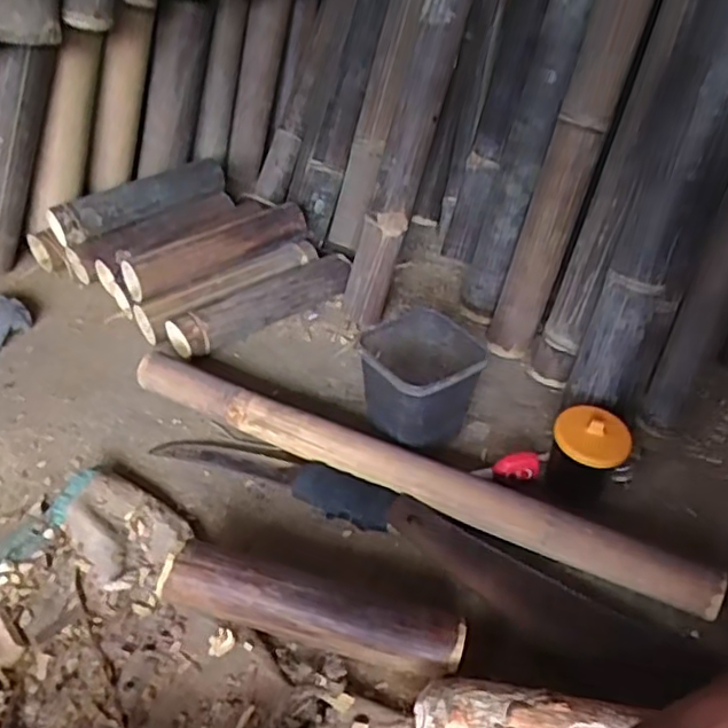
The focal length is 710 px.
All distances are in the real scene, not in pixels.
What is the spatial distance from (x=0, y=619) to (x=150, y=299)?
0.41 meters

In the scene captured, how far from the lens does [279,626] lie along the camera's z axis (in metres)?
0.60

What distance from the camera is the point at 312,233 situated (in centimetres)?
107.5

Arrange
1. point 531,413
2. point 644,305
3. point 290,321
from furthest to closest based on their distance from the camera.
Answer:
point 290,321 → point 531,413 → point 644,305

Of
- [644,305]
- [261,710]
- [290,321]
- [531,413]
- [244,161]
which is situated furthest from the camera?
[244,161]

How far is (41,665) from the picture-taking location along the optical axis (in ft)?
1.98

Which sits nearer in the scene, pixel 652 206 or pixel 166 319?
pixel 652 206

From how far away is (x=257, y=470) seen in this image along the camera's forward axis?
2.506ft

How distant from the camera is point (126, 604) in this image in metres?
0.65

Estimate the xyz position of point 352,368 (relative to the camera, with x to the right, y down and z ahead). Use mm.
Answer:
(-14, 6, 898)

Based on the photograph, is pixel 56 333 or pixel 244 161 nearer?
pixel 56 333

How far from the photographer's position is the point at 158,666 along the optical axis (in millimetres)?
603

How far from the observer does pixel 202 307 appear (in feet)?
3.01

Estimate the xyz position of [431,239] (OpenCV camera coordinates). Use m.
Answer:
(0.111, -0.204, 1.160)

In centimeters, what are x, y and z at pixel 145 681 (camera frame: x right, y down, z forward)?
(-18.3, 26.6, 59.3)

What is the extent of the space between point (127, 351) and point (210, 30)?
510mm

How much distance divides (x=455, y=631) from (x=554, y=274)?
0.47 metres

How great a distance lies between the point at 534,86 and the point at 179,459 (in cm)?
61.8

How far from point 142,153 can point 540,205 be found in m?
0.64

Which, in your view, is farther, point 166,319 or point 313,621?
point 166,319

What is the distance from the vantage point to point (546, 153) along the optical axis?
86.9cm

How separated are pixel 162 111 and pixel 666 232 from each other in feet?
2.53

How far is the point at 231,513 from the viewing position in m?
0.74
